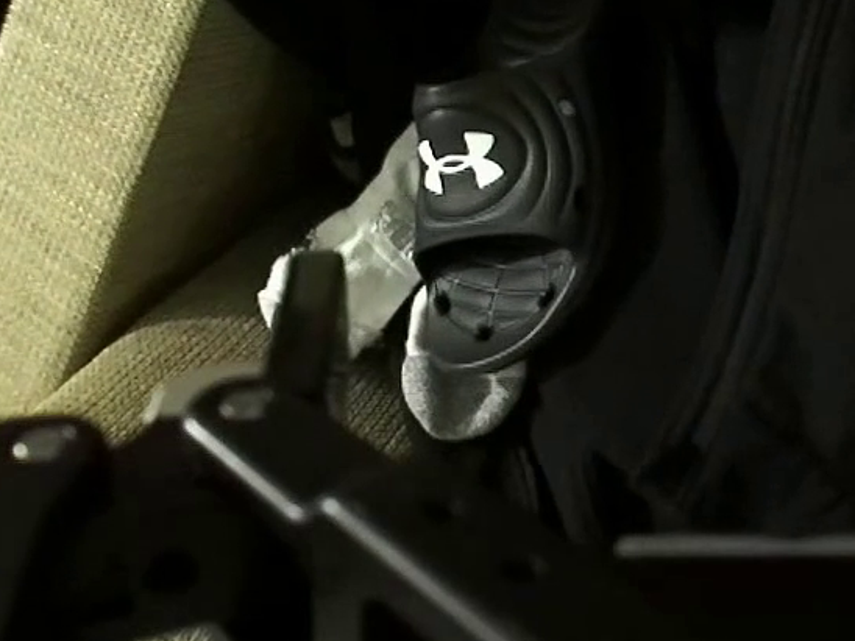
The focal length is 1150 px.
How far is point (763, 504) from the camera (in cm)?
50.9
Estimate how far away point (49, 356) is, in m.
0.674
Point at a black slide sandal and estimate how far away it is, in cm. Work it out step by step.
Location: (510, 125)
Edge pixels: (413, 101), (604, 121)
Size in pixels = √((604 − 413)² + (121 − 101)²) = 192 px
Physical size ≈ 9.5 cm
Distance = focal length × physical size / size in pixels = 1150 × 9.5 / 192 = 56.9 cm
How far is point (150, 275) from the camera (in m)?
0.700
